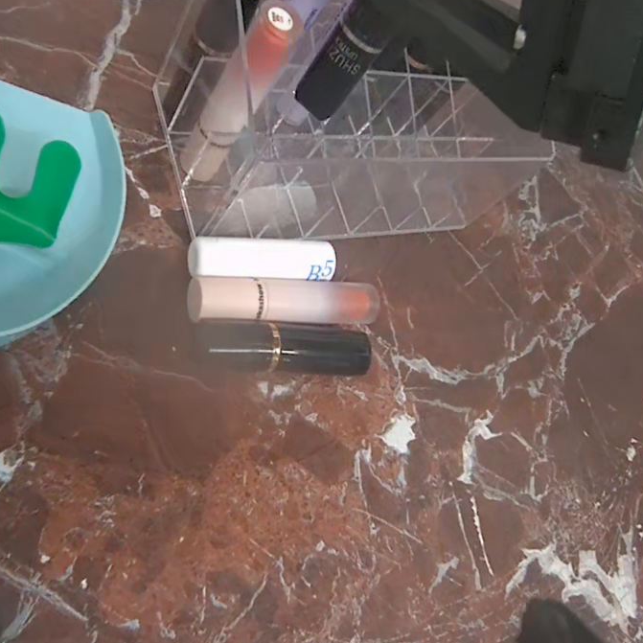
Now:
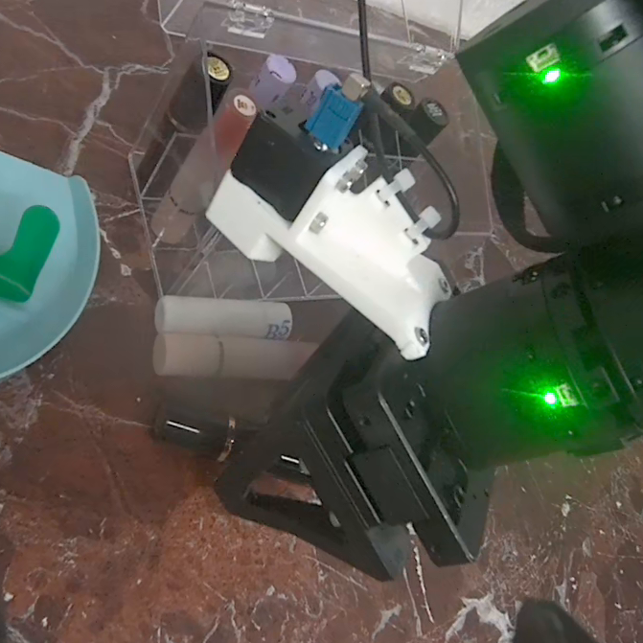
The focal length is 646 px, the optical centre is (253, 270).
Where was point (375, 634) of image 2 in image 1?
[431, 589]
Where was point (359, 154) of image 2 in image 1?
moved
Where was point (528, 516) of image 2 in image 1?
[591, 461]
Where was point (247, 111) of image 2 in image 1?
[283, 25]
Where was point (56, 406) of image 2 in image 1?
[86, 358]
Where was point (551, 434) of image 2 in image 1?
moved
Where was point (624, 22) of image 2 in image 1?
moved
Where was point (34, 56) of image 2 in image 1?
out of view
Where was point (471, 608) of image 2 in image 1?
[533, 560]
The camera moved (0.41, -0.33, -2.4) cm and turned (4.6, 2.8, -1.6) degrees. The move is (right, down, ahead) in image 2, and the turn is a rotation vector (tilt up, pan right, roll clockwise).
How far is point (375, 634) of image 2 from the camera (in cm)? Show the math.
Match in image 1: (431, 589)
Lens distortion: small, but non-square pixels can throw off triangulation
Depth ~ 29.0 cm
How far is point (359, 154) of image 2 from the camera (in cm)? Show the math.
Match in image 1: it moved, so can't triangulate
Depth ~ 22.2 cm
